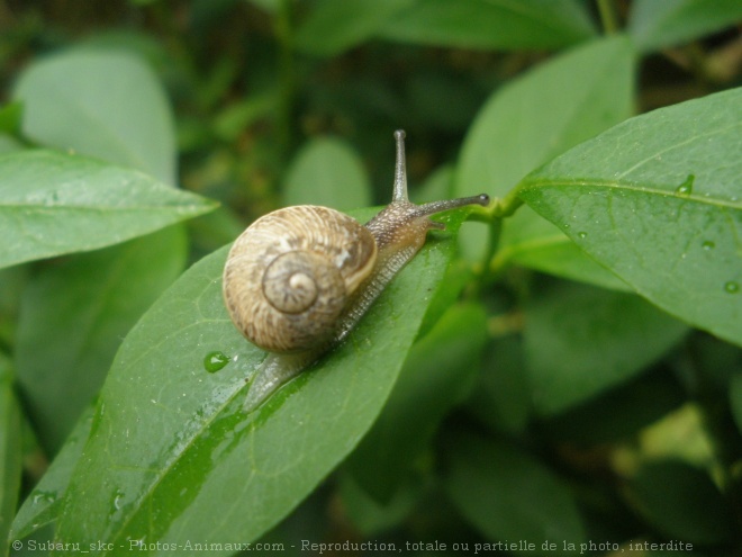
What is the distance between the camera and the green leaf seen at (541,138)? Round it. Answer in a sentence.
The green leaf seen at (541,138) sits 10 cm from the camera.
